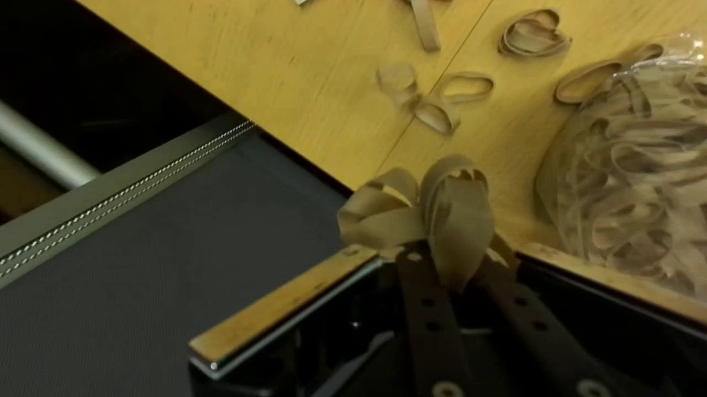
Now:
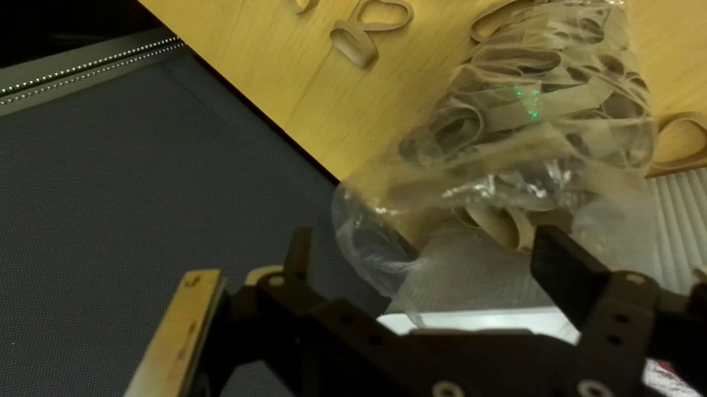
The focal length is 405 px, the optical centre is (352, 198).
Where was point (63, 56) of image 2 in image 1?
[157, 153]
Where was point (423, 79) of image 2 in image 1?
[506, 138]
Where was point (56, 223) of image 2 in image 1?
[181, 314]
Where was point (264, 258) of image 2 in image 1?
hidden
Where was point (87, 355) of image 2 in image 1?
out of view
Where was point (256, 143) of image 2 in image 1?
[331, 210]
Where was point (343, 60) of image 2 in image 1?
[424, 129]
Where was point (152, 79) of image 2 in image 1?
[231, 162]
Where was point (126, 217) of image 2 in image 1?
[238, 300]
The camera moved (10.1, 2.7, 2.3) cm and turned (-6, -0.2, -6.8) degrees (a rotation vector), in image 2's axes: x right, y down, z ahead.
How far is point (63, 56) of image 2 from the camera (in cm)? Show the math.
Same point in image 1: (157, 153)
Lens distortion: small
Without the rotation = (157, 153) rotated by (6, 0.2, 6.8) degrees = (164, 86)
Shift in x = 164 - 63 = 101 px
Pixels from centre = 164 - 352 = -188 px
Depth = (focal length * move right - pixels from centre * move ahead) / shift = (405 * 10.1 - (-188) * 2.3) / 101 = (4090.5 - (-432.4)) / 101 = 4522.9 / 101 = 44.8 cm
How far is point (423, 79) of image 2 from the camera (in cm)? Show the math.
Same point in image 1: (506, 138)
Lens distortion: small
Without the rotation = (506, 138) rotated by (6, 0.2, 6.8) degrees = (519, 113)
Shift in x = 519 - 423 = 96 px
Pixels from centre = 519 - 352 = 167 px
Depth = (focal length * move right - pixels from centre * move ahead) / shift = (405 * 10.1 - 167 * 2.3) / 96 = (4090.5 - 384.1) / 96 = 3706.4 / 96 = 38.6 cm
